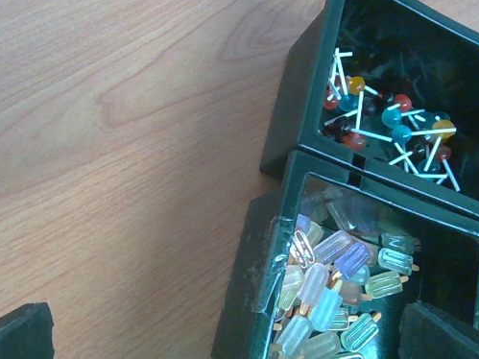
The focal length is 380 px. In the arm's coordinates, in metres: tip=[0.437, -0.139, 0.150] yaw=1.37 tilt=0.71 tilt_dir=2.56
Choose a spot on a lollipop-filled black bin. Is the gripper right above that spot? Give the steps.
Lollipop-filled black bin: pixel (412, 51)
Going straight down, the gripper lands at: (158, 298)
Gap right in the image ≈ 0.159 m
Gap up in the image ≈ 0.161 m
Image right, in the arm's axes = (cos(yaw), sin(yaw)) = (cos(1.37), sin(1.37)) = (0.199, 0.980)
Image up, in the arm's axes = (-sin(yaw), cos(yaw)) = (-0.980, 0.199)
Move = gap right * image right + gap up * image up = 0.159 * (0.199, 0.980) + 0.161 * (-0.980, 0.199) = (-0.126, 0.188) m
Goal = tip + move = (0.437, -0.139) + (-0.126, 0.188) = (0.311, 0.049) m
Distance to move = sqrt((-0.126)^2 + 0.188^2) = 0.226 m
Lined up (within 0.02 m)? 0.226 >= 0.02, so no
